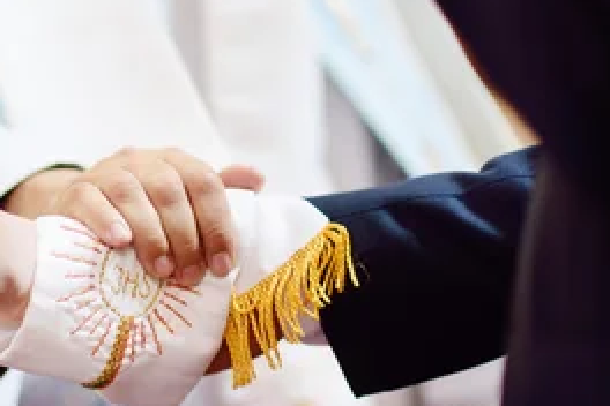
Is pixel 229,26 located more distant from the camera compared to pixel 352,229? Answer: yes
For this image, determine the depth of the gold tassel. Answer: It's roughly 1.56 metres from the lens.
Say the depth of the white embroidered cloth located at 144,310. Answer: The white embroidered cloth located at 144,310 sits about 1.56 metres away.
